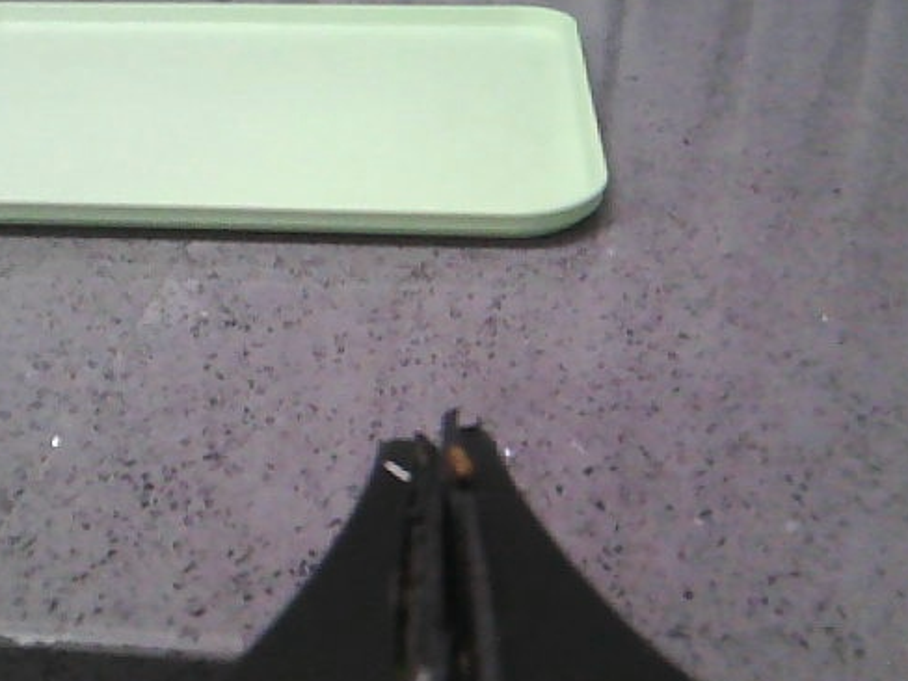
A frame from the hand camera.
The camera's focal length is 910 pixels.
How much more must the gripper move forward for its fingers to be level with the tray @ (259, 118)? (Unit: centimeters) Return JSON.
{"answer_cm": 31.6}
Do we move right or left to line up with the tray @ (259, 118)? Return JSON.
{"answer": "left"}
